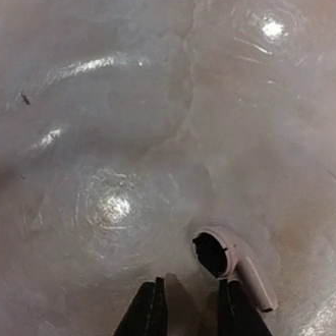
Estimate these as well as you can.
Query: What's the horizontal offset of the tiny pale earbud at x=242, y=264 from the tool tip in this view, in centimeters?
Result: Best guess: 1.5 cm to the right.
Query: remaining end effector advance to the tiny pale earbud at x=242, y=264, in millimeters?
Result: 8 mm more.
